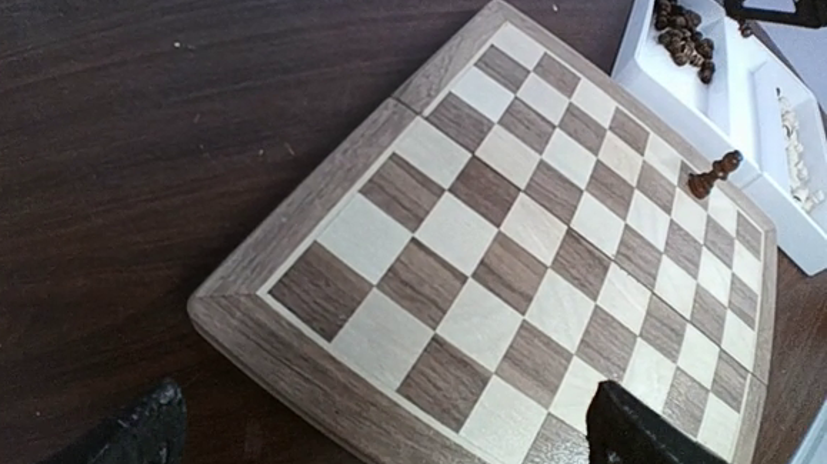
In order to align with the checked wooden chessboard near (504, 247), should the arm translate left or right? right
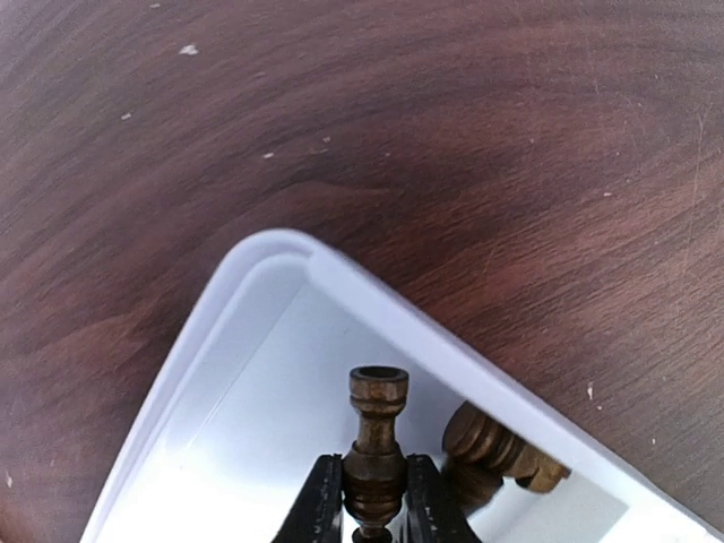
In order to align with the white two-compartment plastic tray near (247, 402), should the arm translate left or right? left
